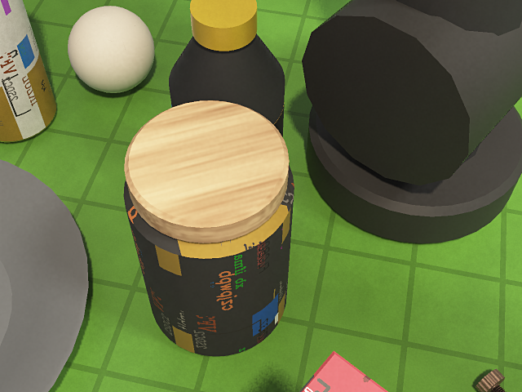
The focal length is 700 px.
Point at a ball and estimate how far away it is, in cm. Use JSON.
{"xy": [111, 49], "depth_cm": 44.1}
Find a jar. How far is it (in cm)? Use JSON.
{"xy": [211, 224], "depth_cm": 27.3}
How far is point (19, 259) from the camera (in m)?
0.395
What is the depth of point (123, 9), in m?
0.458
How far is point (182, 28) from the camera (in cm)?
52.5
